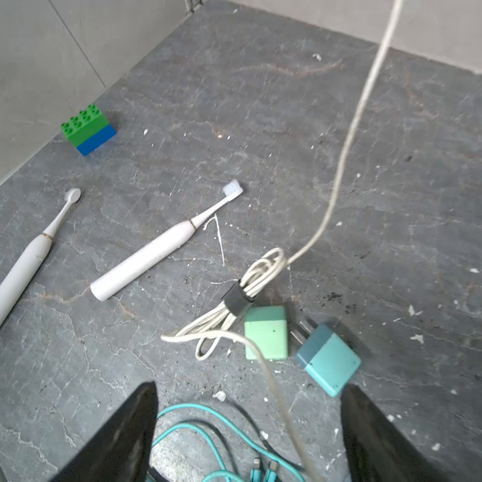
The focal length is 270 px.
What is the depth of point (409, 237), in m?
0.296
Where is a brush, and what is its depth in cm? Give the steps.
Location: (170, 239)
Opposite edges: (94, 295), (241, 187)
Size in the image = sqrt((241 - 94)^2 + (295 - 187)^2) = 182 px
True size: about 20.7 cm
Distance from the camera = focal length * true size / size in the image = 270 * 20.7 / 182 = 30.7 cm
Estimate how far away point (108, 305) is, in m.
0.323
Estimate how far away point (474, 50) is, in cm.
37.3
